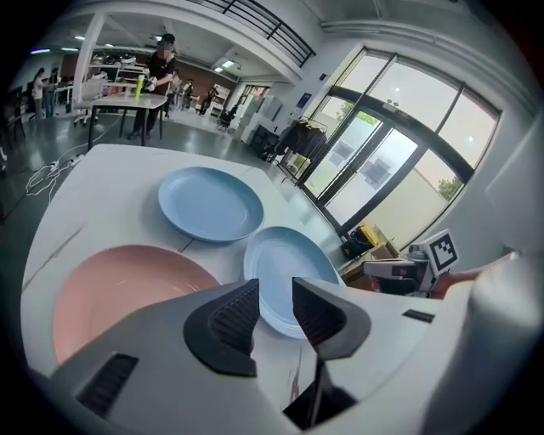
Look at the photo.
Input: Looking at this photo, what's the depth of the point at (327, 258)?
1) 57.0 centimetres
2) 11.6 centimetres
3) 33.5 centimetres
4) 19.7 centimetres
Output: 3
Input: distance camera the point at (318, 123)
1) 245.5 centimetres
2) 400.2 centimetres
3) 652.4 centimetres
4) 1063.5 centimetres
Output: 1
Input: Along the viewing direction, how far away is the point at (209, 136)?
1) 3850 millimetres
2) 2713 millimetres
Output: 2
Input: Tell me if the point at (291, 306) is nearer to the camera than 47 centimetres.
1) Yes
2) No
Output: 1
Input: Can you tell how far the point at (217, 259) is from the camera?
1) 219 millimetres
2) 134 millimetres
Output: 1
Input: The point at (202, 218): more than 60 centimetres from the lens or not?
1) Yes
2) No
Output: 2
